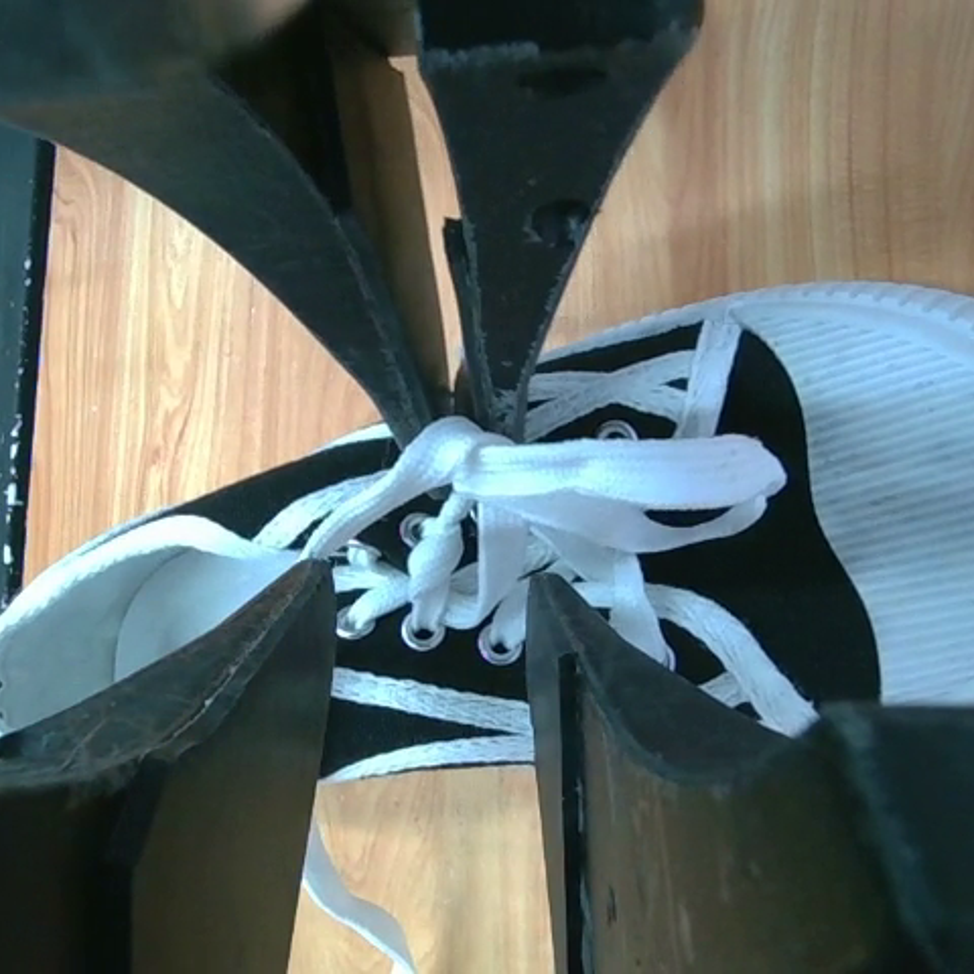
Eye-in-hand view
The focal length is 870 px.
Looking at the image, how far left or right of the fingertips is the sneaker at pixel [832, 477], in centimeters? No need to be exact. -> Measured sideways from the fingers, the position of the sneaker is 7 centimetres right.
